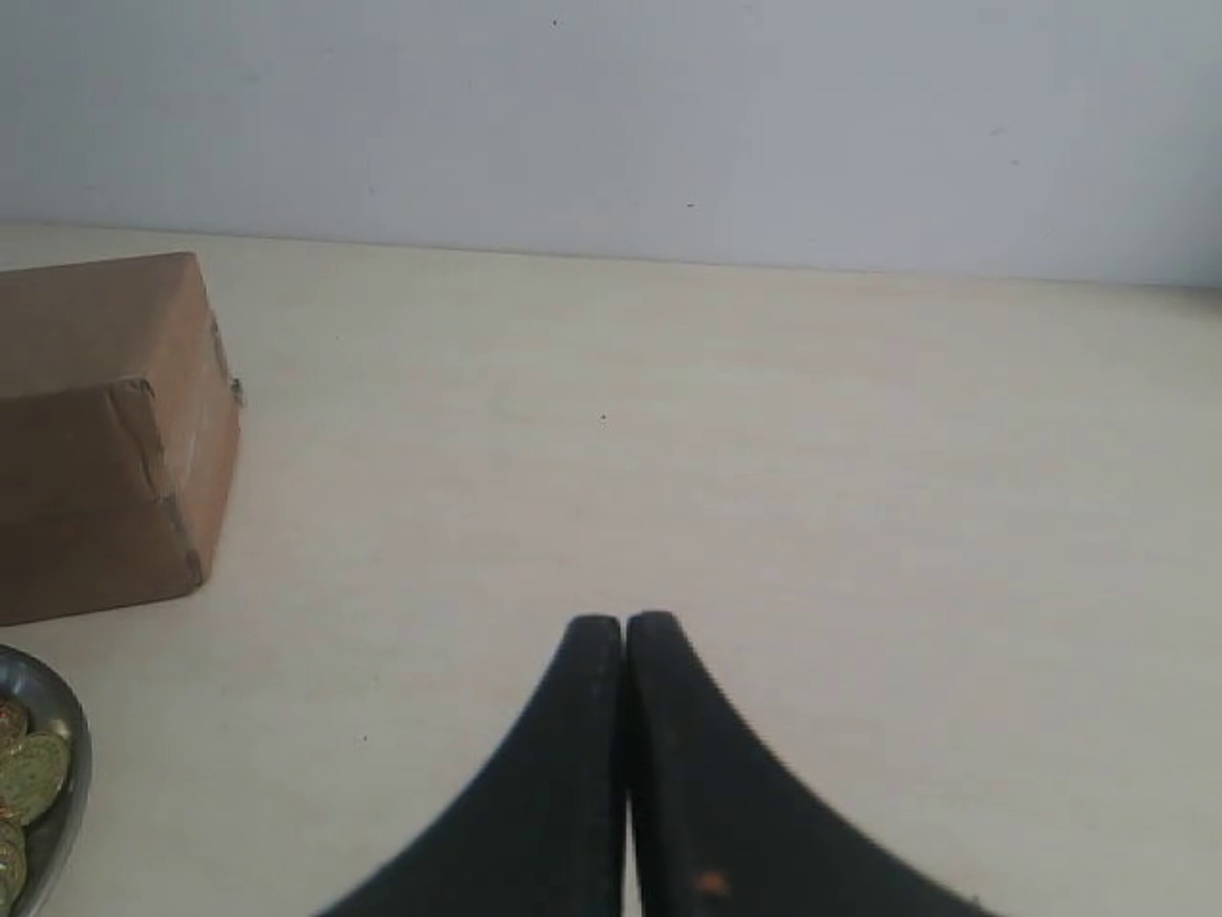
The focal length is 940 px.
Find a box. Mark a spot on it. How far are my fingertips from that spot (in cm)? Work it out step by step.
Where the fingertips would meet: at (620, 686), depth ≈ 12.0 cm
Box: at (96, 430), depth ≈ 35.4 cm
Ahead = object depth − fingertip depth = 35.4 − 12.0 = 23.4 cm
Right of the fingertips ≈ -19.2 cm
Down from the fingertips ≈ -3.0 cm
Total distance = √(ahead² + right² + down²) = √(23.4² + (-19.2)² + (-3.0)²) = 30.4 cm
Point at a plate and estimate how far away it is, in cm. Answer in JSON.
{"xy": [75, 736], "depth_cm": 32.5}
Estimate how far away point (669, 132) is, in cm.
62.6
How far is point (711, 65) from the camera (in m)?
0.597
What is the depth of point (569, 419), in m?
0.507
